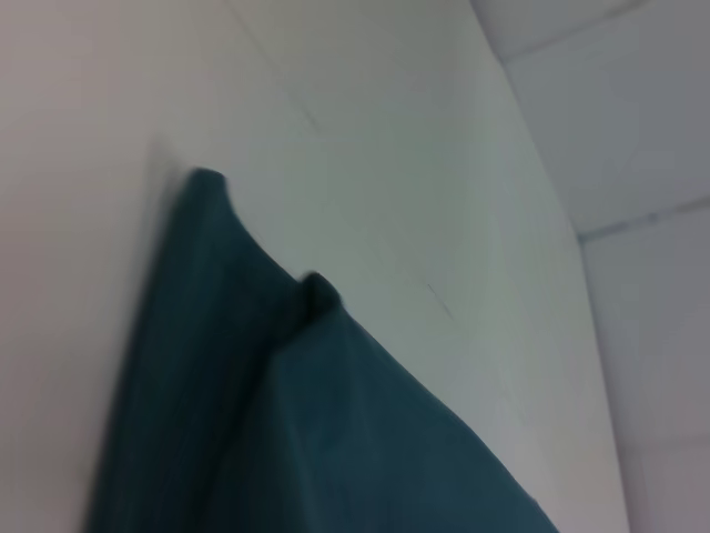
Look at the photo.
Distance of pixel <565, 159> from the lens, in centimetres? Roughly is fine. 107 cm
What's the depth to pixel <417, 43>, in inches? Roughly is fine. 24 in
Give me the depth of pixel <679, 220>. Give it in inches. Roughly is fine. 44 in
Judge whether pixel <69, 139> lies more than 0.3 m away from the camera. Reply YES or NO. NO
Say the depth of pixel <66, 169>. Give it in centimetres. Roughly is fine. 20 cm
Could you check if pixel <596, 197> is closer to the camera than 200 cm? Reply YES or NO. YES
